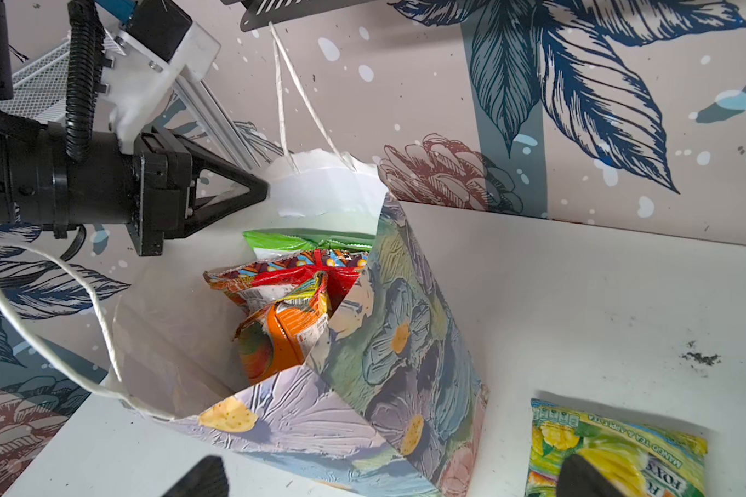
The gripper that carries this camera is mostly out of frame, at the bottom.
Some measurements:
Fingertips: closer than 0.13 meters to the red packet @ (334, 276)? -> no
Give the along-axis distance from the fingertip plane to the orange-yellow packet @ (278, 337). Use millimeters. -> Something like 184 millimeters.
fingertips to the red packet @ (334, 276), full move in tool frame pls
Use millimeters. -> Using the gripper's own axes, the move from the fingertips to the red packet @ (334, 276) is 46 millimeters to the left, 48 millimeters down and 188 millimeters forward.
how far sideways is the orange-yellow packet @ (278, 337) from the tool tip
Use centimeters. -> 9.5 centimeters to the left to line up with the orange-yellow packet @ (278, 337).
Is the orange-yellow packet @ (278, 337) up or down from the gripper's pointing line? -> For pointing at the orange-yellow packet @ (278, 337), the required vertical shift in the gripper frame is down.
